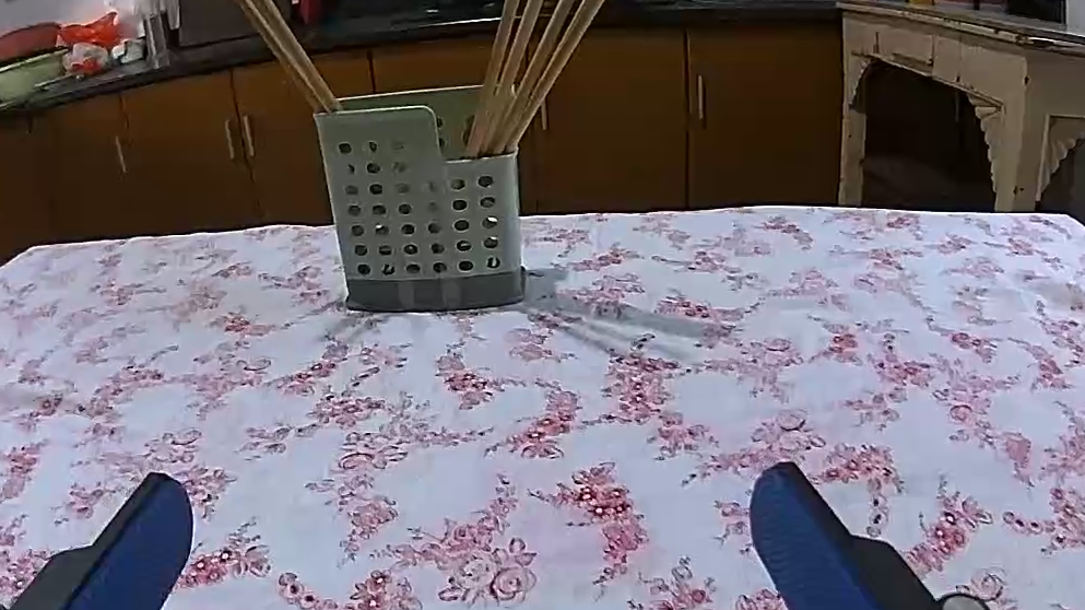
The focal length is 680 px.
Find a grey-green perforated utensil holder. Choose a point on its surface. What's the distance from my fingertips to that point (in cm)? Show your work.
Where the fingertips would meet: at (479, 466), depth: about 12.9 cm
Grey-green perforated utensil holder: at (428, 229), depth: about 44.9 cm
Ahead = object depth - fingertip depth = 44.9 - 12.9 = 32.0 cm
Right of the fingertips: about -3.1 cm
Down from the fingertips: about -7.1 cm
Straight-line distance = sqrt(ahead^2 + right^2 + down^2) = sqrt(32.0^2 + (-3.1)^2 + (-7.1)^2) = 32.9 cm
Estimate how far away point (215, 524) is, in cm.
28.9
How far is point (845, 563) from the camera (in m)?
0.080
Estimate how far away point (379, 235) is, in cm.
45.6
